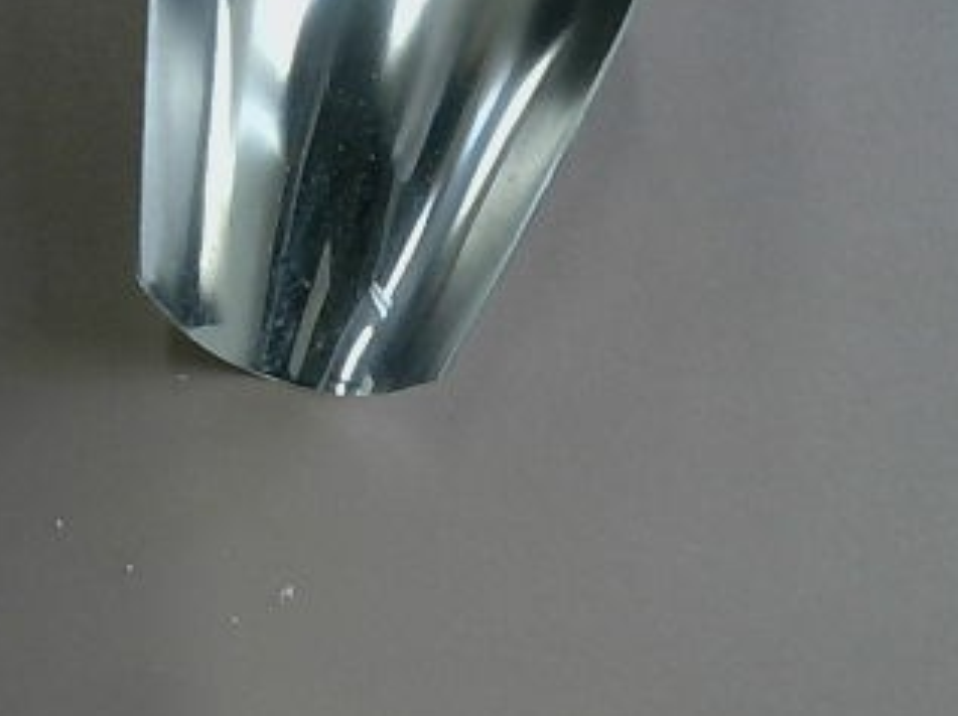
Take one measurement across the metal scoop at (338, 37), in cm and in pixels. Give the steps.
True size ≈ 9.2 cm
Opposite edges: (153, 25), (608, 56)
Apparent size = sqrt((608 - 153)^2 + (56 - 25)^2) = 456 px
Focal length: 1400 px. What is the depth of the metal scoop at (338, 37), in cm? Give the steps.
Depth = focal length * true size / apparent size = 1400 * 9.2 / 456 = 28.2 cm
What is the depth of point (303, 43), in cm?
29.4
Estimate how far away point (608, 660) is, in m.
0.32
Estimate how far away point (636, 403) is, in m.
0.32
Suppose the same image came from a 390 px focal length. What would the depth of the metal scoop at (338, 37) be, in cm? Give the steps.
Depth = focal length * true size / apparent size = 390 * 9.2 / 456 = 7.9 cm
